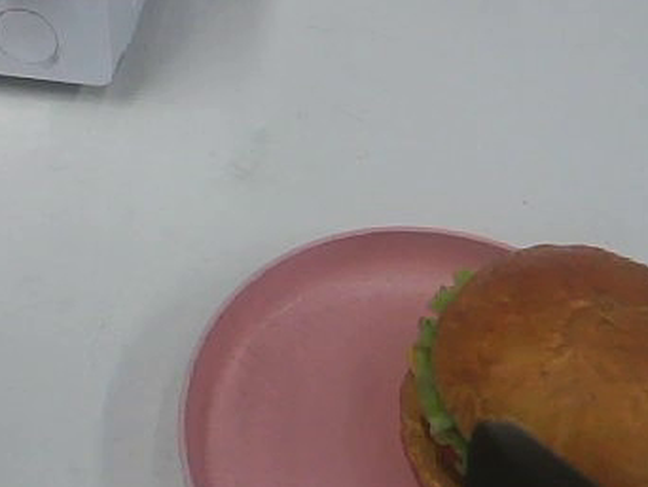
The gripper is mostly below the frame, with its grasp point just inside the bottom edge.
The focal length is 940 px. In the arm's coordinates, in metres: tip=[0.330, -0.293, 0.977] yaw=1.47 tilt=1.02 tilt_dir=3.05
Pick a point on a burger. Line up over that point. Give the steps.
Burger: pixel (584, 376)
Going straight down, the gripper lands: below the picture
Gap right in the picture ≈ 0.126 m
Gap up in the picture ≈ 0.103 m
Picture right, in the arm's axes = (cos(yaw), sin(yaw)) = (cos(1.47), sin(1.47)) = (0.101, 0.995)
Picture up, in the arm's axes = (-sin(yaw), cos(yaw)) = (-0.995, 0.101)
Move = gap right · picture right + gap up · picture up = 0.126 · (0.101, 0.995) + 0.103 · (-0.995, 0.101) = (-0.090, 0.136) m
New position = tip + move = (0.330, -0.293) + (-0.090, 0.136) = (0.240, -0.157) m
Length of the move = √((-0.090)² + 0.136²) = 0.163 m
Lined up already (within 0.02 m)? 0.163 ≥ 0.02, so no
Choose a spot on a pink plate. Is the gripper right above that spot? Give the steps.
Pink plate: pixel (300, 442)
Going straight down, the gripper lands: below the picture
Gap right in the picture ≈ 0.041 m
Gap up in the picture ≈ 0.123 m
Picture right, in the arm's axes = (cos(yaw), sin(yaw)) = (cos(1.47), sin(1.47)) = (0.101, 0.995)
Picture up, in the arm's axes = (-sin(yaw), cos(yaw)) = (-0.995, 0.101)
Move = gap right · picture right + gap up · picture up = 0.041 · (0.101, 0.995) + 0.123 · (-0.995, 0.101) = (-0.118, 0.053) m
New position = tip + move = (0.330, -0.293) + (-0.118, 0.053) = (0.212, -0.240) m
Length of the move = √((-0.118)² + 0.053²) = 0.129 m
Lined up (within 0.02 m)? 0.129 ≥ 0.02, so no
